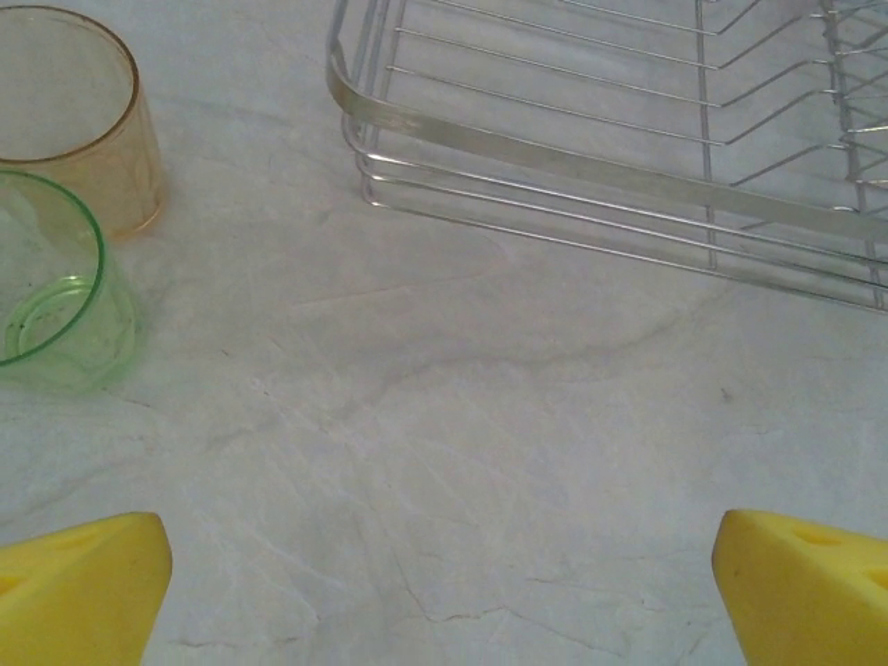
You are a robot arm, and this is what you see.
In the camera view, which side of the green cup at (49, 285), left or right, faces toward the gripper?

right

In a Cartesian frame with y pointing up over the image, would subtracting the y of the orange cup at (77, 113) from the y of the green cup at (49, 285) give a negative or positive number?

negative

Which edge of the orange cup at (77, 113), right or left as the camera sees it, should a person grab to hold it at the end farthest from the gripper?

left

